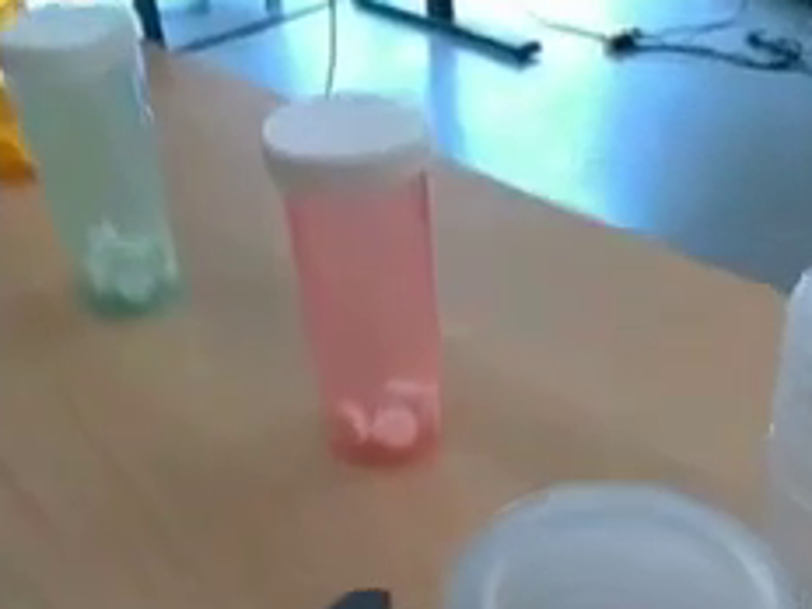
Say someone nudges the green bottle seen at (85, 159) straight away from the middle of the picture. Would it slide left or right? Left
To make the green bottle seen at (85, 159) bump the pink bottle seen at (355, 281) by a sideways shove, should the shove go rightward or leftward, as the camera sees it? Rightward
